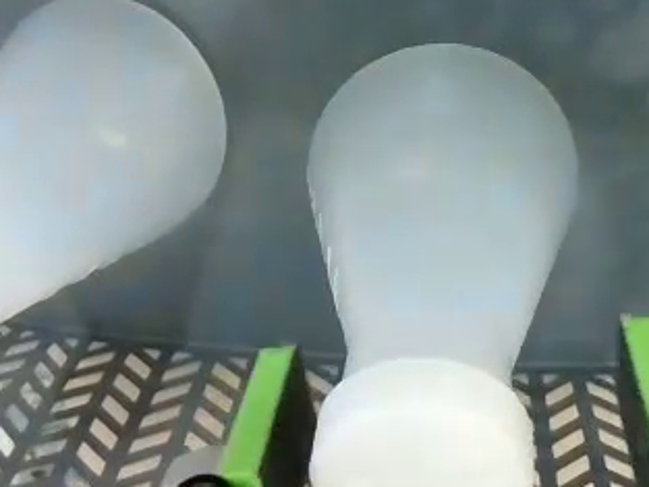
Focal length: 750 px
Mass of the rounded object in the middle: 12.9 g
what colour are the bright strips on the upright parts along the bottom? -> bright green
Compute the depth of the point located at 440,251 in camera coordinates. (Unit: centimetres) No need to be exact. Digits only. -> 15
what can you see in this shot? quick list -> rounded whitish objects, dark grey surface, patterned slotted panel, green-edged parts
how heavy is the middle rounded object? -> The middle rounded object has a mass of 12.9 g.
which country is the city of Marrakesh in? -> Morocco
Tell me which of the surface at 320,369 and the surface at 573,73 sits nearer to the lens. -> surface at 573,73
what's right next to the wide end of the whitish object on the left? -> Another rounded whitish object is next to it, on its right.
